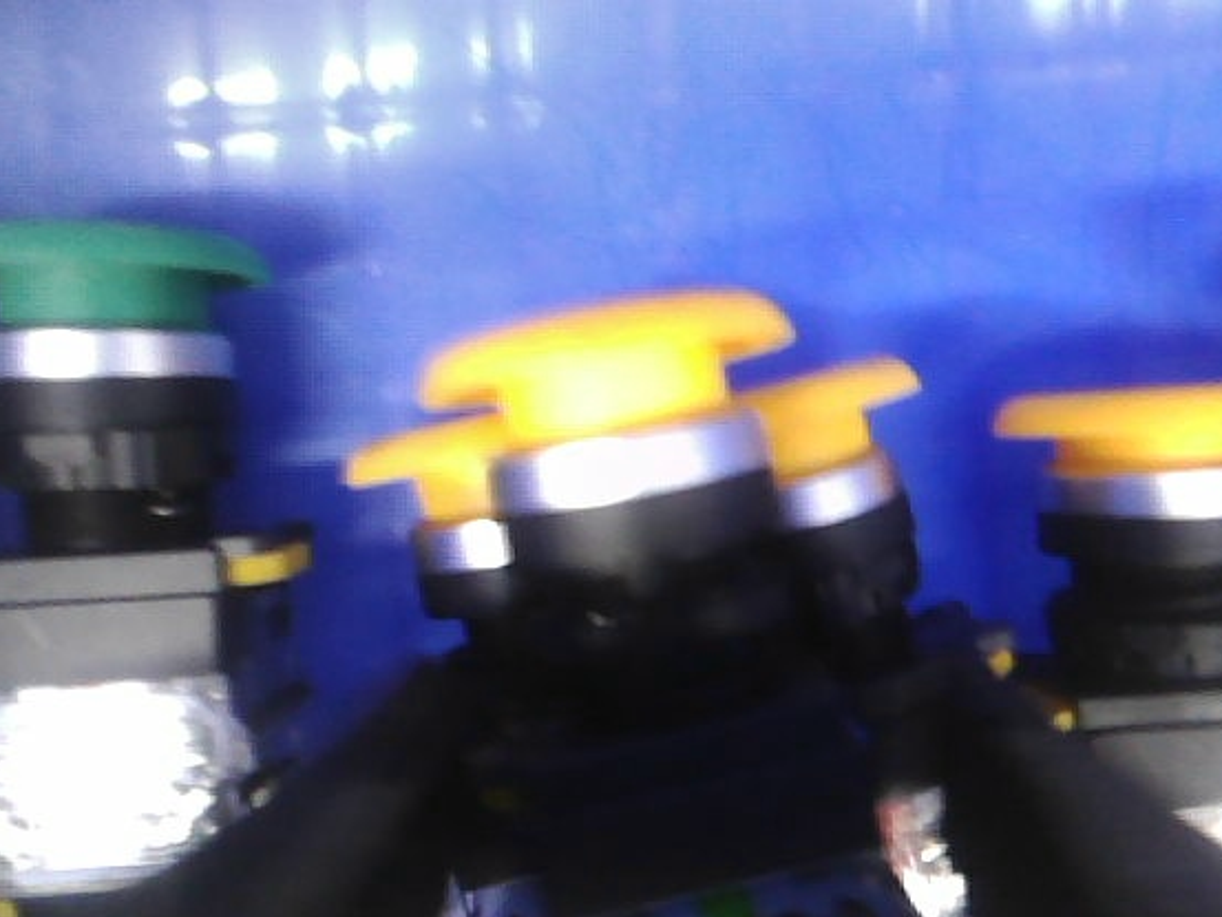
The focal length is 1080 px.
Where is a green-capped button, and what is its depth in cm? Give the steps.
Location: (62, 275)
Opposite edges: (124, 325), (126, 223)
Size in the image = √((126 - 124)² + (325 - 223)²) = 102 px
Physical size ≈ 1.2 cm
Distance = focal length × physical size / size in the image = 1080 × 1.2 / 102 = 12.7 cm
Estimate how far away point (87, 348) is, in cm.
12.7
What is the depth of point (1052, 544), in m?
0.141
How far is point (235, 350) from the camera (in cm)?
15.7
